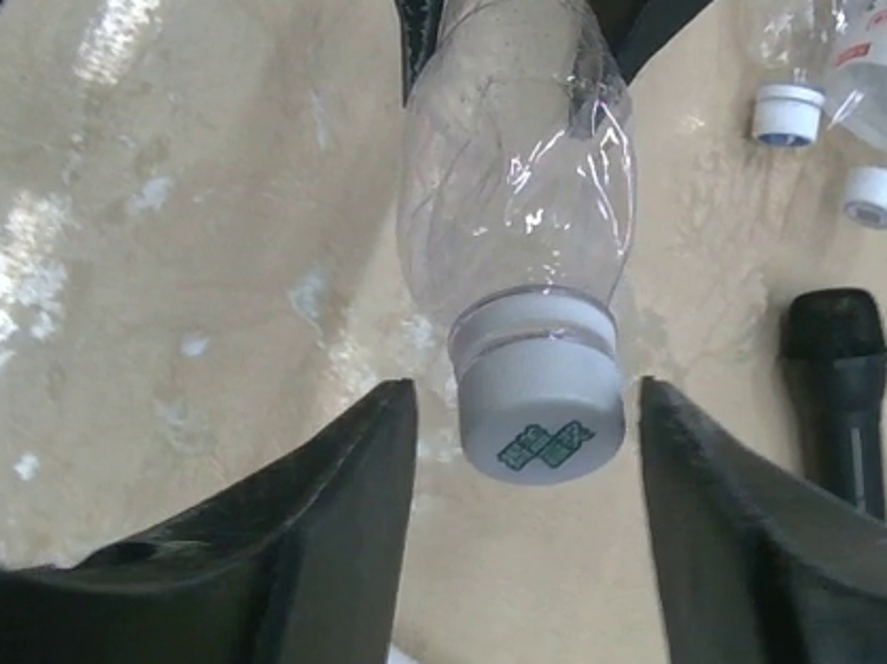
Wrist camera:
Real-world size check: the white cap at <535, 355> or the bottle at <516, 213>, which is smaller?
The white cap
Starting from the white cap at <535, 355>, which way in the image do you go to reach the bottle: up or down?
Up
